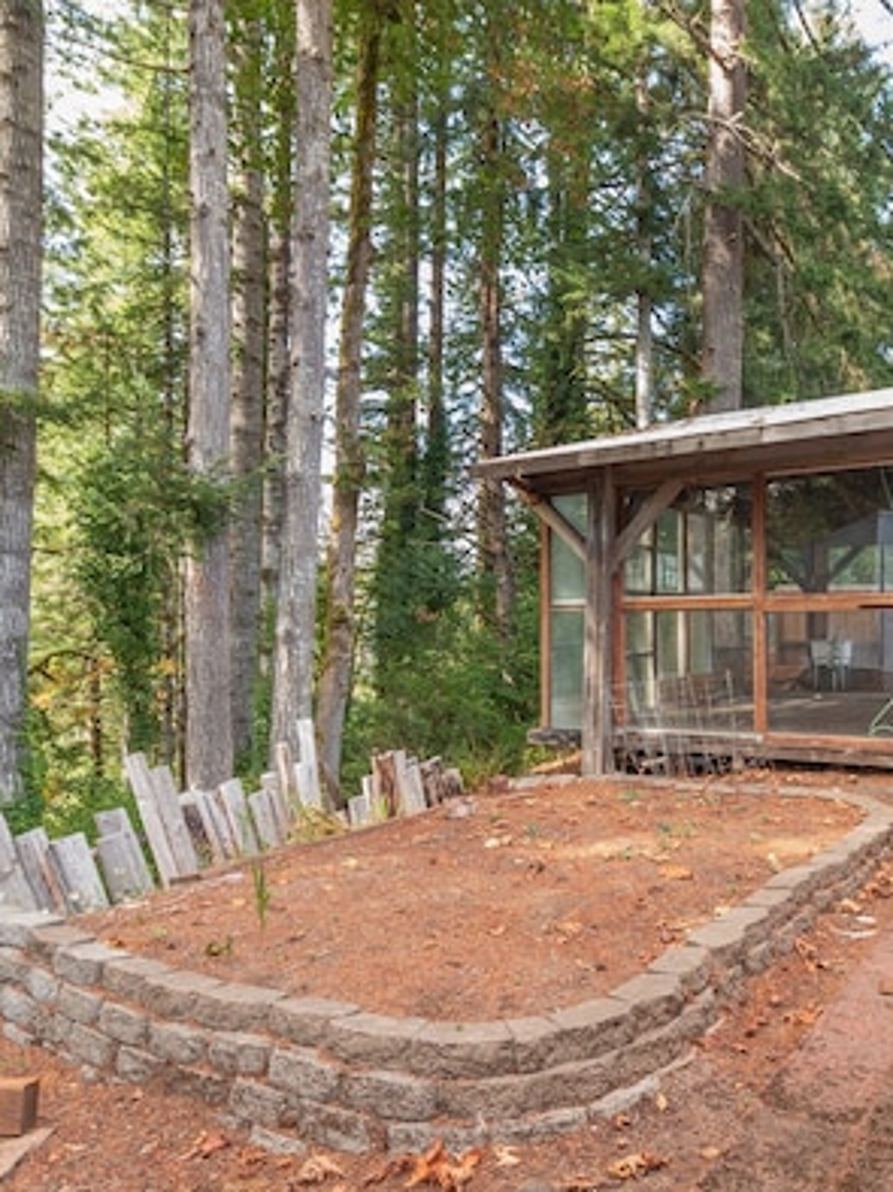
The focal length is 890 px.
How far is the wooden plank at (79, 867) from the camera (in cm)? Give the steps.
Endpoints: (68, 835), (91, 911)
True size ≈ 37.4 cm
Apparent size = √((91 - 68)² + (911 - 835)²) = 79 px
Distance = focal length · true size / apparent size = 890 · 37.4 / 79 = 421.3 cm
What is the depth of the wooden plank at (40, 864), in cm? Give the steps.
Endpoints: (31, 828), (52, 912)
True size ≈ 38.9 cm
Apparent size = √((52 - 31)² + (912 - 828)²) = 87 px
Distance = focal length · true size / apparent size = 890 · 38.9 / 87 = 397.9 cm
